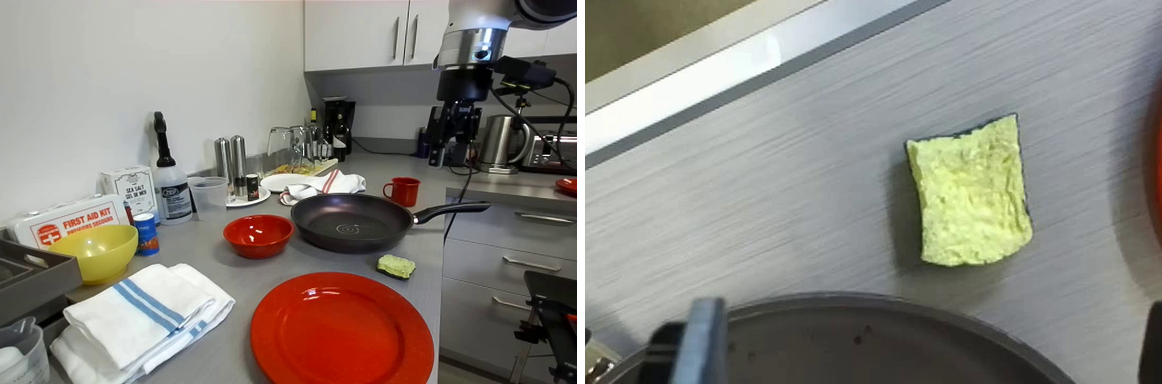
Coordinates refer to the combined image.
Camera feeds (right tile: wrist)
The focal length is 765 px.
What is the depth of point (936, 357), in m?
0.41
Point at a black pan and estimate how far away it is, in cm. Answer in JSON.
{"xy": [892, 378], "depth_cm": 41.2}
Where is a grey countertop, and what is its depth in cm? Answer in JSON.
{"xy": [765, 169], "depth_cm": 37.1}
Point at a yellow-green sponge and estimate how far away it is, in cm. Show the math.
Position in the image: (968, 195)
Endpoints: (960, 133), (980, 265)
Apparent span = √((980 − 960)² + (265 − 133)²) = 134 px
True span ≈ 6.4 cm
Distance = focal length × true span / apparent span = 765 × 6.4 / 134 = 36.5 cm
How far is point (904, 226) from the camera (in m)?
0.38
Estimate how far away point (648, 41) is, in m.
1.35
